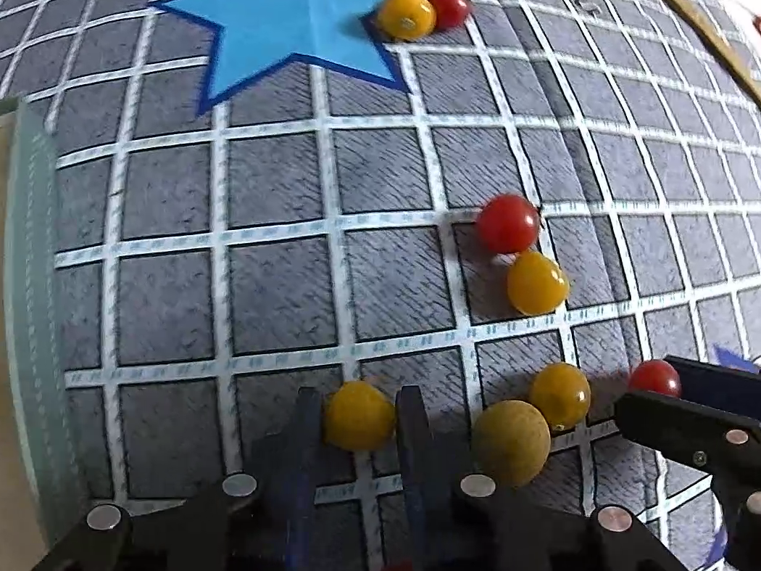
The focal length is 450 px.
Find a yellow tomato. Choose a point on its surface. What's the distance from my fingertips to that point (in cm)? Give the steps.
Where the fingertips would meet: at (358, 401), depth ≈ 13.1 cm
Yellow tomato: at (359, 416), depth ≈ 11.6 cm
Ahead = object depth - fingertip depth = 11.6 - 13.1 = -1.5 cm
Right of the fingertips ≈ 0.0 cm
Down from the fingertips ≈ 0.1 cm
Distance = sqrt(ahead^2 + right^2 + down^2) = sqrt((-1.5)^2 + 0.0^2 + 0.1^2) = 1.5 cm
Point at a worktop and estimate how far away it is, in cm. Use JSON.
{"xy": [500, 137], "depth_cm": 17.3}
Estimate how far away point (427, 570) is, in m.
0.065
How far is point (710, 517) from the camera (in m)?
0.135
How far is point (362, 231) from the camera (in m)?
0.152
